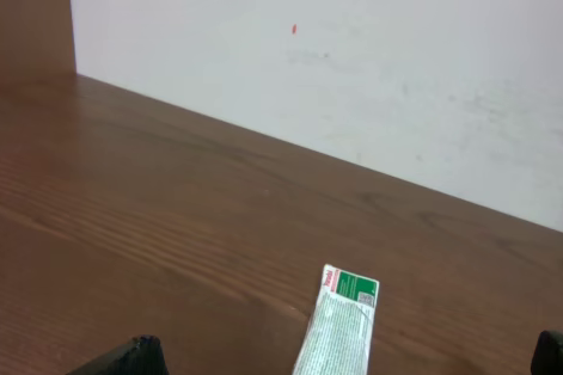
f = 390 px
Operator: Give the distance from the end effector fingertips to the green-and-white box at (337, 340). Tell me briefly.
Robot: Around 187 millimetres to the green-and-white box.
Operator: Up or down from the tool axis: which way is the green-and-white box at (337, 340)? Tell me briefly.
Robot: It's down.
